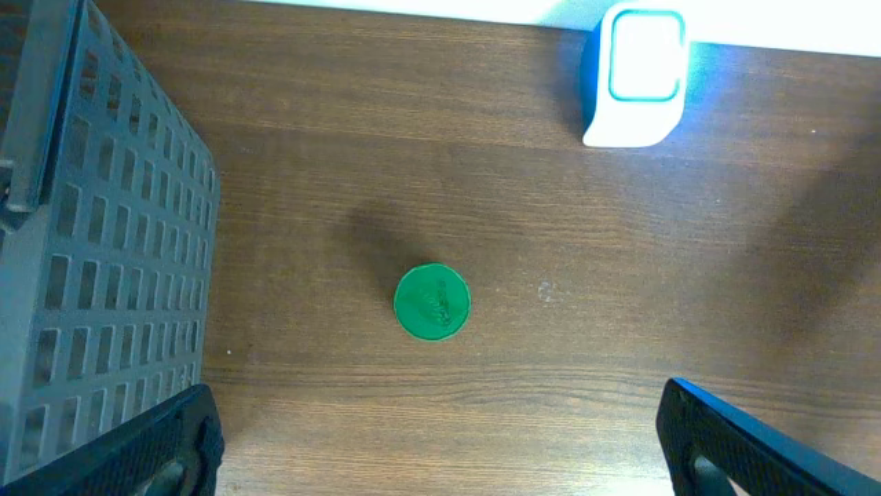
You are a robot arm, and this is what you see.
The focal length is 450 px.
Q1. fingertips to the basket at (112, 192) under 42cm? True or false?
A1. true

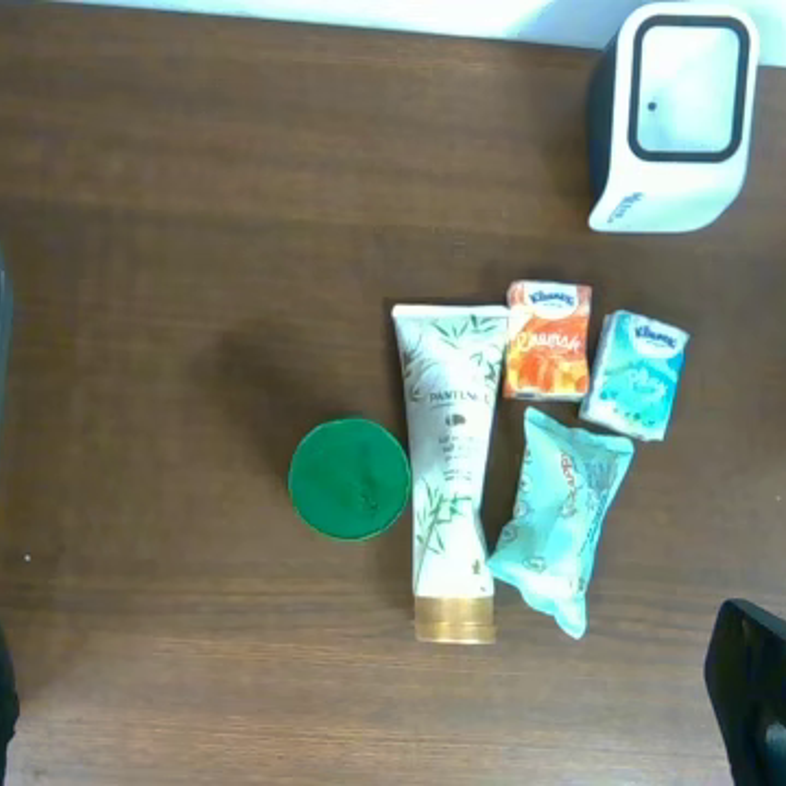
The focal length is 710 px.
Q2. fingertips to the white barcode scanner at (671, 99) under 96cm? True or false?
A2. true

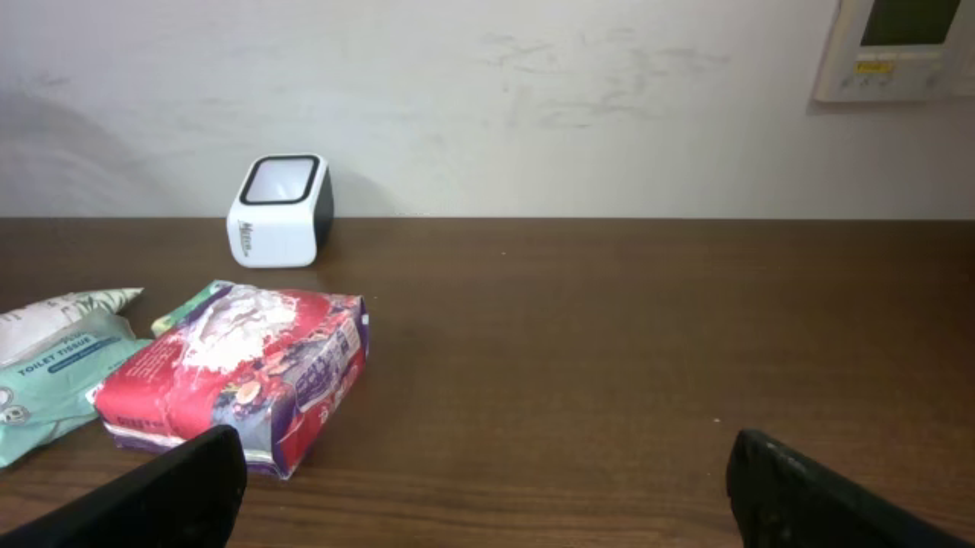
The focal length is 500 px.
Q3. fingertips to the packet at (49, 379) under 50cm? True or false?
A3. true

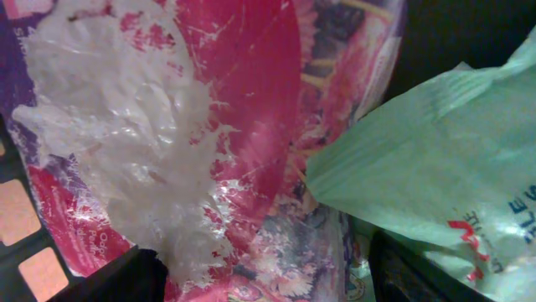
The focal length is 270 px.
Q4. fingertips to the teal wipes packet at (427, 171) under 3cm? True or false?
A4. false

